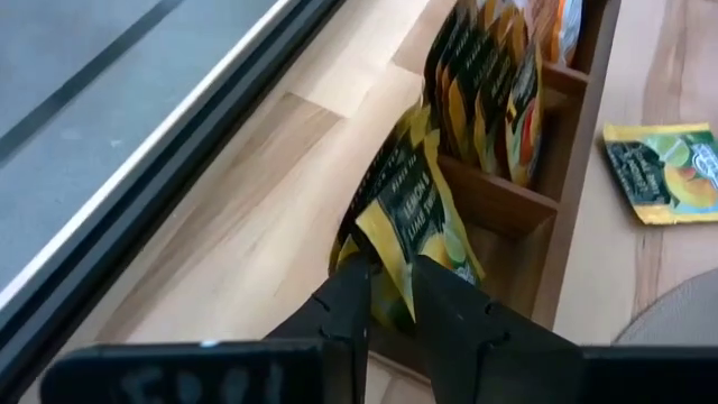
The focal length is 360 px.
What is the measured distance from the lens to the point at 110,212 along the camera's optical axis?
16.7 cm

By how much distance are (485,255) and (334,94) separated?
0.129 metres

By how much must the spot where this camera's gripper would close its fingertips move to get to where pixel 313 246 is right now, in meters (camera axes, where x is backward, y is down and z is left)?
(-0.074, 0.002, 0.035)

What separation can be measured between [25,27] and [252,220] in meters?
1.810

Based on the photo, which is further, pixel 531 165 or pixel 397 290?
pixel 531 165

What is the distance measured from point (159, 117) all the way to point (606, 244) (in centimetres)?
133.3

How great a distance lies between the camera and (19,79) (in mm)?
1253

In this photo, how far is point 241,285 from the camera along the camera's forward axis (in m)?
0.174

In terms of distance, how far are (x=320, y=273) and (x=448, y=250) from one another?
71 mm

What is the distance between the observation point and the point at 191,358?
35 mm

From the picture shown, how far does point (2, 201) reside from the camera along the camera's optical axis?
106.1 cm

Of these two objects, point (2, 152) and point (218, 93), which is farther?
point (2, 152)

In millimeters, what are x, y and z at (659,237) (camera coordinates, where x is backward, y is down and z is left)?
(-196, 17, -162)

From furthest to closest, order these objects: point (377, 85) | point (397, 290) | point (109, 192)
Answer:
point (377, 85) > point (109, 192) > point (397, 290)

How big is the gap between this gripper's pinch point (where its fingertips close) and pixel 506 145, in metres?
0.077

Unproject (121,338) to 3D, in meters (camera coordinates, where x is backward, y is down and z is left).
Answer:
(-0.161, 0.059, 0.108)

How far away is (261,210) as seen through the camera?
0.190 m

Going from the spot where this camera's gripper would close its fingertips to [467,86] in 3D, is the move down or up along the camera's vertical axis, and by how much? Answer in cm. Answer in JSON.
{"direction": "up", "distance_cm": 6.5}

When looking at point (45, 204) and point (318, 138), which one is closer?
point (318, 138)

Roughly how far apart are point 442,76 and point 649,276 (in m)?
0.154

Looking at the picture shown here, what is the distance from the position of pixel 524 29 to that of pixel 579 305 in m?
0.133

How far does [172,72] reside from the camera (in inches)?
50.80

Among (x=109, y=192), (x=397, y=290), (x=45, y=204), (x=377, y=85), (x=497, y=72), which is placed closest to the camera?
(x=397, y=290)

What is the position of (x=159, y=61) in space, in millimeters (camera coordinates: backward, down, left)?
(-1312, -525, 737)

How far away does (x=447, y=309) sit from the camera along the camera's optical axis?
74 mm

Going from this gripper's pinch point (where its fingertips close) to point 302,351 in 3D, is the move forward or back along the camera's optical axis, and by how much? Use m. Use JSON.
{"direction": "back", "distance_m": 0.074}

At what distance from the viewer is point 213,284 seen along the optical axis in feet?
0.568
